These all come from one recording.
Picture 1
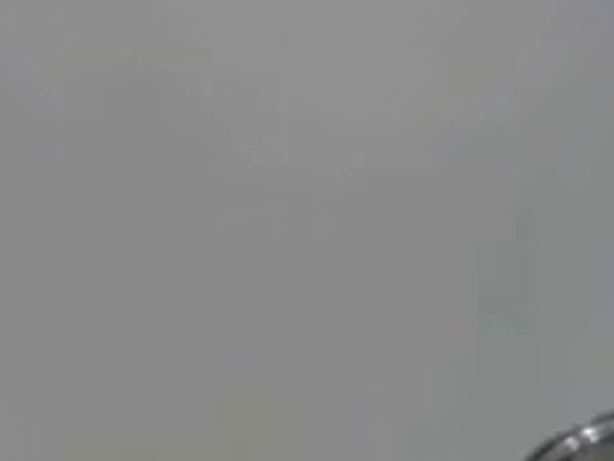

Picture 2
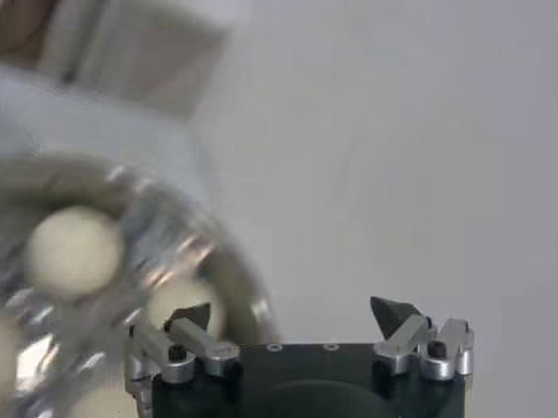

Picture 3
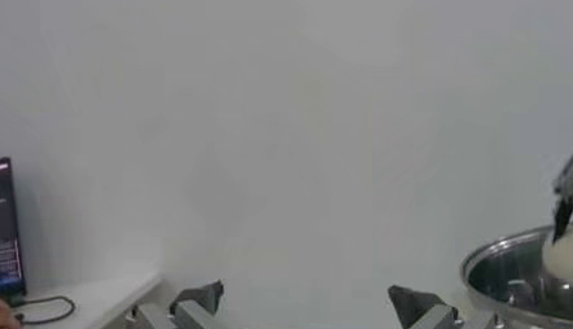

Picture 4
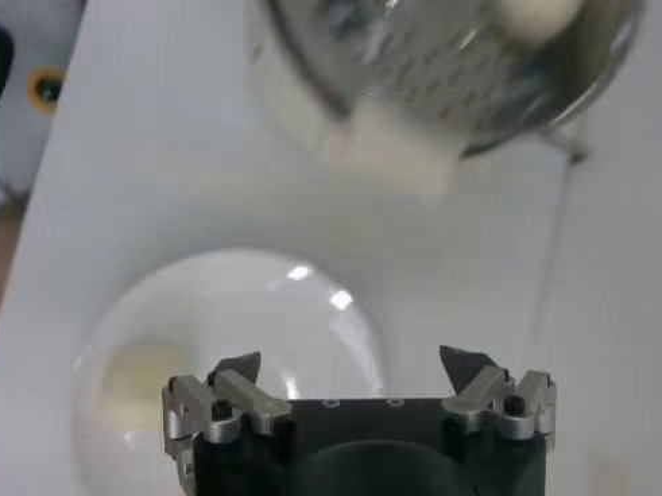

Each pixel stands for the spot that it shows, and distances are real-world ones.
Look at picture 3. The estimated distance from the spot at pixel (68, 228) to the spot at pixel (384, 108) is 23.9 in.
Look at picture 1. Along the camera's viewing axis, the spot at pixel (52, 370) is 26.5 in out.
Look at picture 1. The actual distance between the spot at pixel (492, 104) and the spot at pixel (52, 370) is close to 17.5 in.
